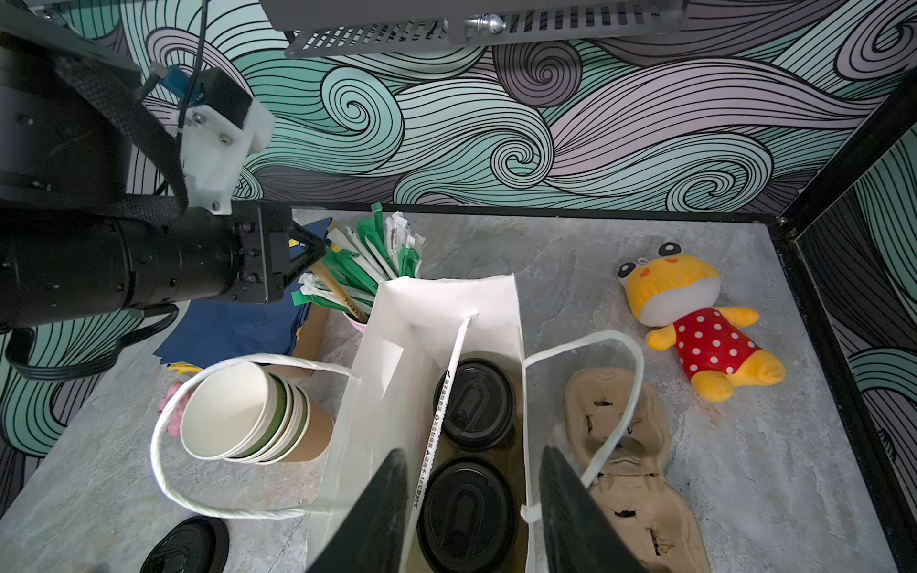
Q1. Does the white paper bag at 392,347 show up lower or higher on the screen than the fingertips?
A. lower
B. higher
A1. B

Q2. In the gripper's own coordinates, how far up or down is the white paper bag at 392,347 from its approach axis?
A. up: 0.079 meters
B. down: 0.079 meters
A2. B

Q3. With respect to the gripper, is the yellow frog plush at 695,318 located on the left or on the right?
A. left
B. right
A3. B

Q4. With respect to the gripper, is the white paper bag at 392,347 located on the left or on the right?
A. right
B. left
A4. B

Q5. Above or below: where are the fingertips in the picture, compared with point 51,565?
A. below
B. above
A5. B

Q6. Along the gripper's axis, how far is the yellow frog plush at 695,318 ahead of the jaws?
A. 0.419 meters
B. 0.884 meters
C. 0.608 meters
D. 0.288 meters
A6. D

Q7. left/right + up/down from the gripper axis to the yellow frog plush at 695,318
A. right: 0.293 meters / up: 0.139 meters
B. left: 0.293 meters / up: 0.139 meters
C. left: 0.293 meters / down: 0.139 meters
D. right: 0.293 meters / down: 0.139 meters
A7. D

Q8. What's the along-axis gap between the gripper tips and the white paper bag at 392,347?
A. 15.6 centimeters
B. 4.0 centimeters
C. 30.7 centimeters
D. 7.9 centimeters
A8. A

